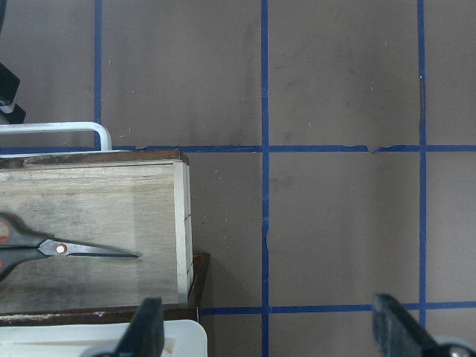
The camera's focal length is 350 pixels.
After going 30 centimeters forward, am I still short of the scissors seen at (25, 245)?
no

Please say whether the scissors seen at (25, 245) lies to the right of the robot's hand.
no

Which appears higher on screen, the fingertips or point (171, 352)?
the fingertips

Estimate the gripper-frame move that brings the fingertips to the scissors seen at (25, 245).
left by 23.9 centimeters, then down by 3.2 centimeters, then forward by 19.7 centimeters

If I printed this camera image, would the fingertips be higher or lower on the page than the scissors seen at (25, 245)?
lower

